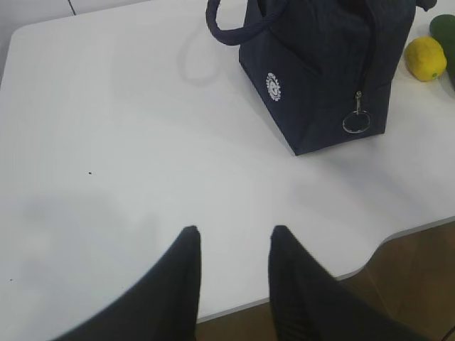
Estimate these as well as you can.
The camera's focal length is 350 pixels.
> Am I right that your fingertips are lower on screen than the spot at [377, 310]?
No.
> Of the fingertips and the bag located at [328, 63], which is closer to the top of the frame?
The bag located at [328, 63] is closer to the top edge than the fingertips.
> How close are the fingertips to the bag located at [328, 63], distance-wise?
Looks like 265 millimetres.
